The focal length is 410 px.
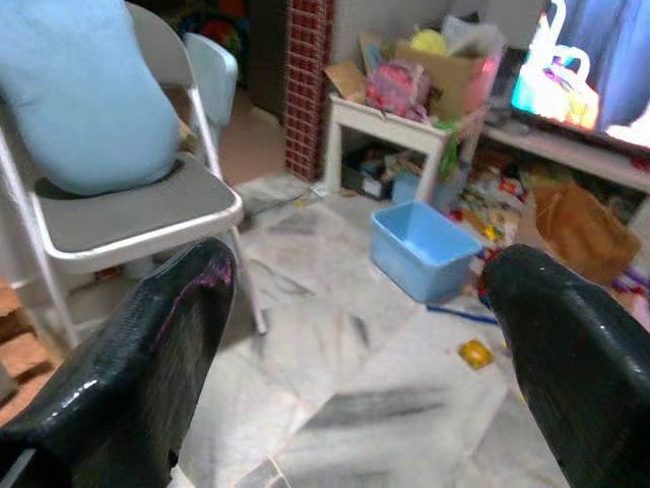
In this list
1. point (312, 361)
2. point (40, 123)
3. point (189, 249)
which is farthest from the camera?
point (312, 361)

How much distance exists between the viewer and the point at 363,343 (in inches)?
42.06

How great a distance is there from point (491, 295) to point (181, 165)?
96.6cm

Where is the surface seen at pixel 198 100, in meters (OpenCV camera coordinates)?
(-0.299, -0.332, 0.970)

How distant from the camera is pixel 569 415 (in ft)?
0.233

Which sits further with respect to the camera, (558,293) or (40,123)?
(40,123)

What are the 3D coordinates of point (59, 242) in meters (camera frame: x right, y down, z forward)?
(-0.472, 0.005, 0.724)

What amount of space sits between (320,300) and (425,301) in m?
0.309

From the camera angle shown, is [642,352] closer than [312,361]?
Yes

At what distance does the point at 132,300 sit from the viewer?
6.9cm

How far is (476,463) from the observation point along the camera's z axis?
33.53 inches

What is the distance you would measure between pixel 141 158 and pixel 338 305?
0.639m

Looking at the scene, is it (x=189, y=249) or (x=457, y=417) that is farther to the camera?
(x=457, y=417)

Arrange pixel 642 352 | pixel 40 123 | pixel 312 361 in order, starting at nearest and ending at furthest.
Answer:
pixel 642 352 → pixel 40 123 → pixel 312 361

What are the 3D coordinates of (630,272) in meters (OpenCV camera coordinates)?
(1.070, 0.116, 1.415)

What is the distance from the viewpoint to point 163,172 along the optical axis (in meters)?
0.897

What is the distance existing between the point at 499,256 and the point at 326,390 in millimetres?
922

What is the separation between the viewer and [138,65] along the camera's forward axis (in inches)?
33.41

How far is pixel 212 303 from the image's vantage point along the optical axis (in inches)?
3.34

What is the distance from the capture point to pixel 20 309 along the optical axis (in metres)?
0.868

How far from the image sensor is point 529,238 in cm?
104.8

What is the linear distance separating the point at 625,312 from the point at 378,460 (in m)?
0.892

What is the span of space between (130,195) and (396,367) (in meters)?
0.735
